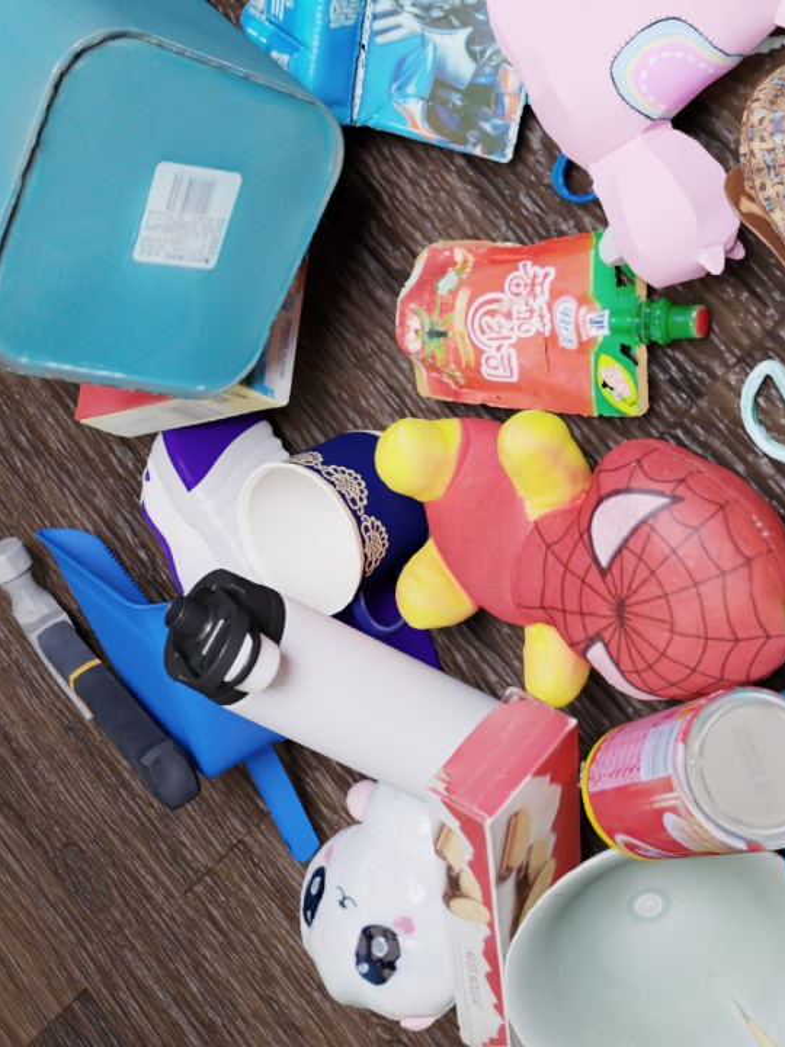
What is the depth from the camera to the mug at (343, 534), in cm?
72.7
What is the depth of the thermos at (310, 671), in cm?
68.4
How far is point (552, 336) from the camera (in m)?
0.615
